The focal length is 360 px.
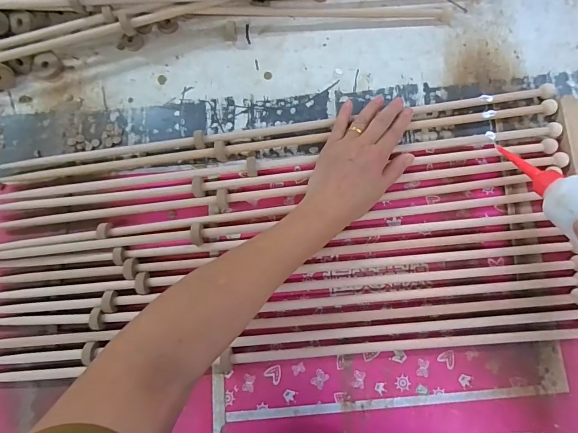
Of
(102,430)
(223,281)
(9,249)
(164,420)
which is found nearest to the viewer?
(102,430)

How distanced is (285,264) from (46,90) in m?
0.405

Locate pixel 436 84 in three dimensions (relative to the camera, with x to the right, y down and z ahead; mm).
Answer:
(197, -177, 453)

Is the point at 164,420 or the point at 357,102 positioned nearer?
the point at 164,420

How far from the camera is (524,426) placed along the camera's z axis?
0.390 meters

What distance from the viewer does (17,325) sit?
456 mm

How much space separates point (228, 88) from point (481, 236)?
0.376 meters

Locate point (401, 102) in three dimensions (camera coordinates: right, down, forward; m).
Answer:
(0.145, -0.147, 0.440)

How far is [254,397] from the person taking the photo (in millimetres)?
421

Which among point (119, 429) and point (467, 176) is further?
point (467, 176)

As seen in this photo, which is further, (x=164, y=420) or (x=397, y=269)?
(x=397, y=269)

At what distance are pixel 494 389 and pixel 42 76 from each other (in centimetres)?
68.1

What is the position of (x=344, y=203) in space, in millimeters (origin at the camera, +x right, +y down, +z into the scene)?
(61, -15, 382)

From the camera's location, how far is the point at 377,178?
1.310ft

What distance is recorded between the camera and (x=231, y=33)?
471 mm

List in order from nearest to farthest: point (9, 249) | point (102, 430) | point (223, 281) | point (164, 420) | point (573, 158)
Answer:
point (102, 430) < point (164, 420) < point (223, 281) < point (573, 158) < point (9, 249)

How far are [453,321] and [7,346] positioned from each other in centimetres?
51.9

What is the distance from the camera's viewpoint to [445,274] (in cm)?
41.8

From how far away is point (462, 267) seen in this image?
1.370 ft

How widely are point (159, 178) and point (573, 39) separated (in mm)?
580

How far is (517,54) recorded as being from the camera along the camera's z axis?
0.448m

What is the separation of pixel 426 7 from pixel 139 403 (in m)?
0.546

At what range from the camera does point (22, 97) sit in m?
0.492
